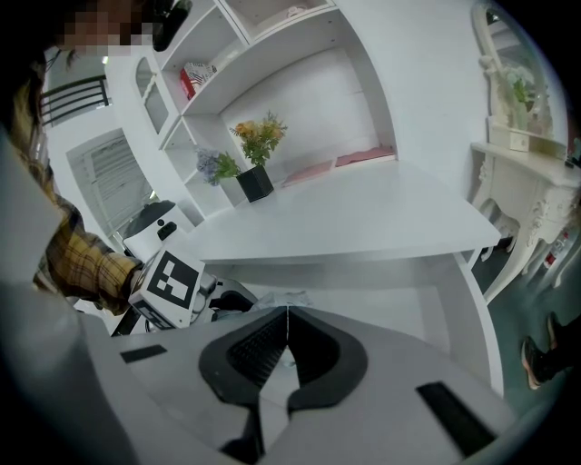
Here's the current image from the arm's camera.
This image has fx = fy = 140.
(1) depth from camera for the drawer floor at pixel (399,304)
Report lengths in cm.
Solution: Maybe 17.0 cm.
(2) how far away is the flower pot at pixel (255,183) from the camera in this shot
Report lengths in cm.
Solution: It's roughly 48.9 cm from the lens.
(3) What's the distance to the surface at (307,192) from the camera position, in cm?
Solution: It's about 35.3 cm away.
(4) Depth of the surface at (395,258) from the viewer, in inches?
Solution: Around 4.7 in.
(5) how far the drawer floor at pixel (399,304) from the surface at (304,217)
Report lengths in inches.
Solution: Roughly 8.7 in.
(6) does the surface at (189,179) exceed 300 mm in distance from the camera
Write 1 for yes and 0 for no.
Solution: 1
